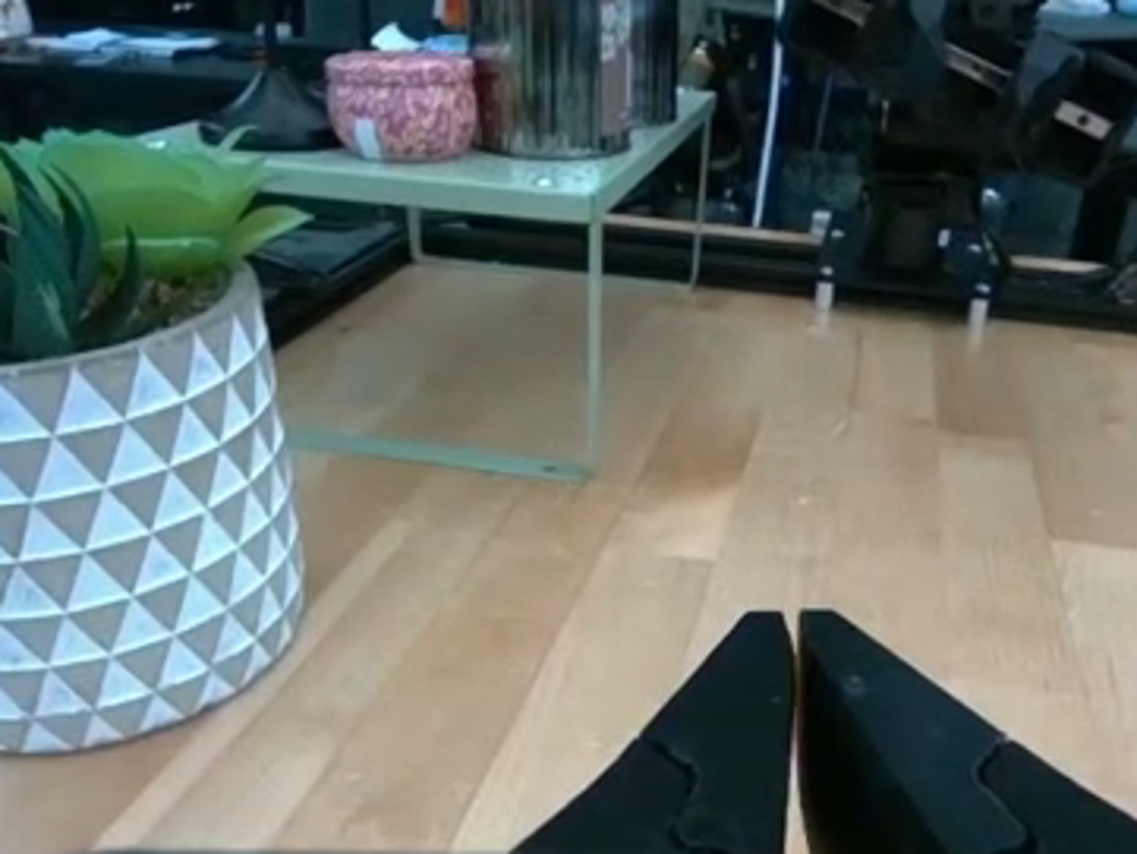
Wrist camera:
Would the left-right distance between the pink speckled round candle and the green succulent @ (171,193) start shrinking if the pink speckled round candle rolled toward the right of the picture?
No.
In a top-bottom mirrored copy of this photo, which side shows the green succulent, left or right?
Left.
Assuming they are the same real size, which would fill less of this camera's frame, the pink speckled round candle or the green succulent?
The pink speckled round candle.
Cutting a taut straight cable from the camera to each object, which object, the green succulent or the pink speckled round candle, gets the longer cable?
The pink speckled round candle.
